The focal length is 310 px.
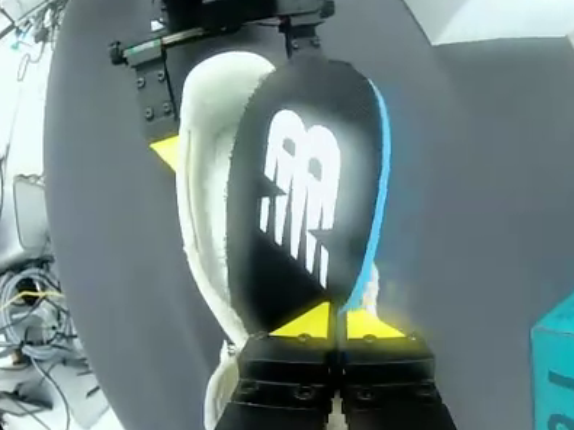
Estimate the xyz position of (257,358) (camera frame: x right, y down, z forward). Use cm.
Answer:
(-1.0, 4.2, 8.3)

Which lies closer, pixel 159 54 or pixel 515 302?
pixel 159 54

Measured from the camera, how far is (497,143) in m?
0.237

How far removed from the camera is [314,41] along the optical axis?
174mm

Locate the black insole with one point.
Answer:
(307,189)

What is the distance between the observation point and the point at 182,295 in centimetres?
22.1

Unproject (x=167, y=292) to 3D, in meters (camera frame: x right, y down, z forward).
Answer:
(-0.094, 0.060, 0.221)

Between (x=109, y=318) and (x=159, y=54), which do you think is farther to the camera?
(x=109, y=318)

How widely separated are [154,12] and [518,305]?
465 mm

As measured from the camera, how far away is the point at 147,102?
16.8 centimetres

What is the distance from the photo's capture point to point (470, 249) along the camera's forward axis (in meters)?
0.228

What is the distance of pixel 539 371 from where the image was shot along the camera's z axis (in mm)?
205

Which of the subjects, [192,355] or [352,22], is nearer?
[192,355]

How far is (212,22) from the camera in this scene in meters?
0.153

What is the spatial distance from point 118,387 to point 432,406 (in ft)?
0.862

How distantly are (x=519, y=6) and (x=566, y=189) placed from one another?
20.9 cm

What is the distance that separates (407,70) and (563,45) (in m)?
0.307

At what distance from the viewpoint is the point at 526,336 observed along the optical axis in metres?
0.222
